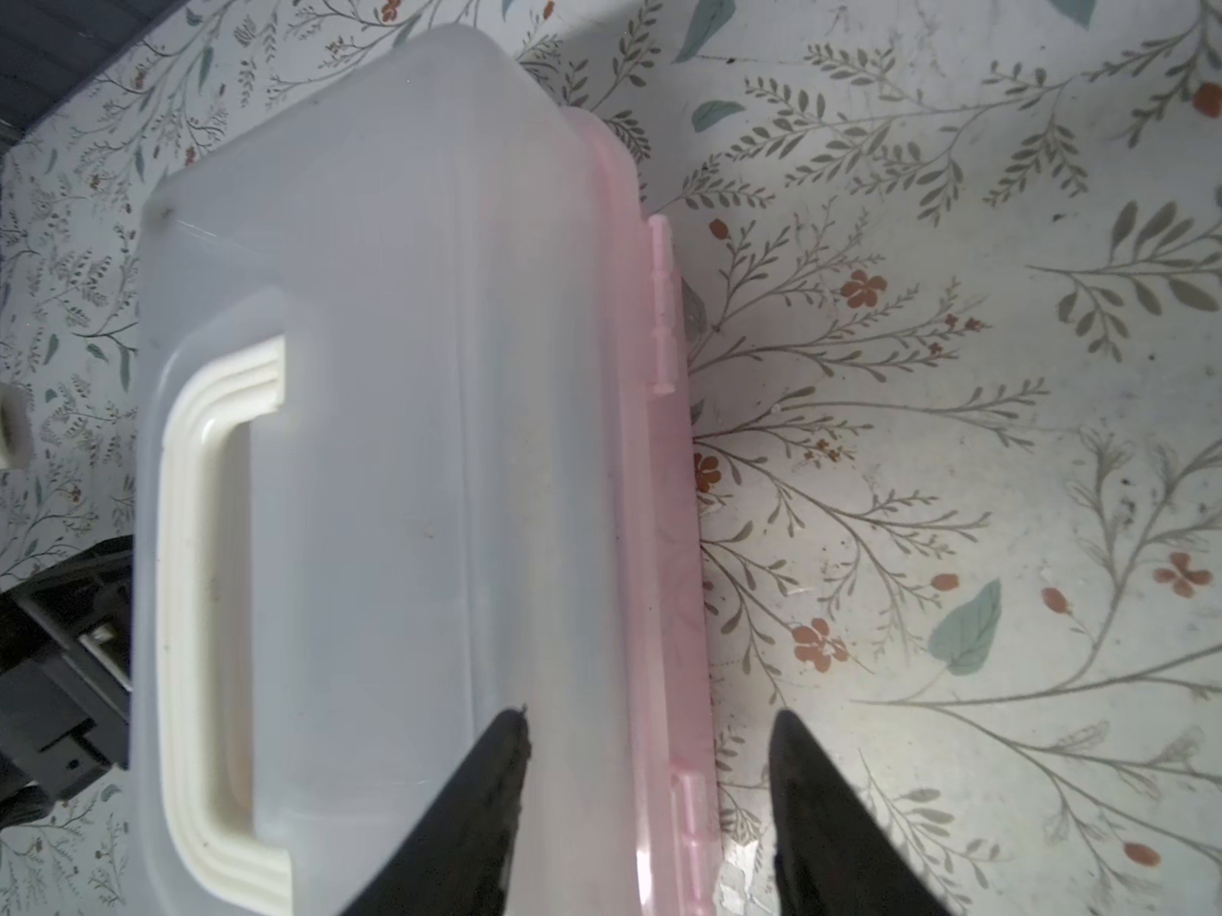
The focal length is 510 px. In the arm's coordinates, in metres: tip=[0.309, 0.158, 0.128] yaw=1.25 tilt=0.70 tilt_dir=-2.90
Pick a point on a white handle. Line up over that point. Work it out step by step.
White handle: pixel (243, 870)
Spot straight below the gripper: (765, 614)
Gap right in the image: about -0.106 m
Gap up in the image: about -0.044 m
Image right, in the arm's axes = (cos(yaw), sin(yaw)) = (cos(1.25), sin(1.25)) = (0.315, 0.949)
Image up, in the arm's axes = (-sin(yaw), cos(yaw)) = (-0.949, 0.315)
Move = gap right * image right + gap up * image up = -0.106 * (0.315, 0.949) + (-0.044) * (-0.949, 0.315) = (0.008, -0.114) m
New position = tip + move = (0.309, 0.158) + (0.008, -0.114) = (0.317, 0.044) m
Length of the move = sqrt(0.008^2 + (-0.114)^2) = 0.114 m
Lined up before moving (within 0.02 m)? 0.114 >= 0.02, so no
